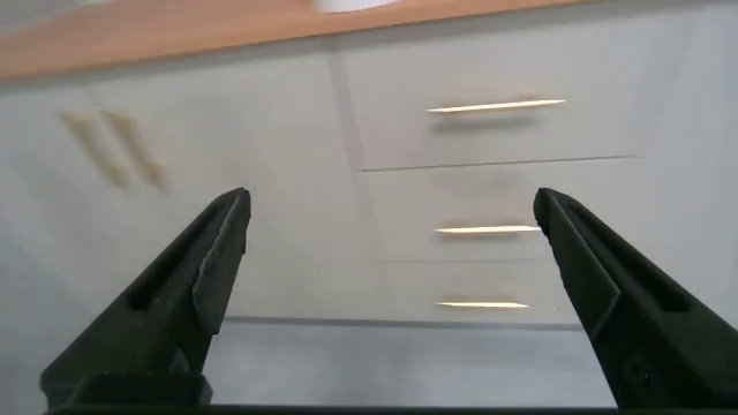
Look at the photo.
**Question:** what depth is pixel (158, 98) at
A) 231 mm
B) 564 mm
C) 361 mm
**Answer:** B)

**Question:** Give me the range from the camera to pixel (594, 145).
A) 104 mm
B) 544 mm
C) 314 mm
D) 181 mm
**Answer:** B)

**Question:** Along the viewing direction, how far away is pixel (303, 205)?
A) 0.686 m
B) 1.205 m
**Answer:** A)

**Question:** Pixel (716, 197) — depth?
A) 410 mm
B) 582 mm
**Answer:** B)

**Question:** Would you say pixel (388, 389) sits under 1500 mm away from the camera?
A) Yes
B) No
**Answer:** A)

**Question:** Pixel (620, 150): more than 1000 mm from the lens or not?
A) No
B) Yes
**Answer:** A)

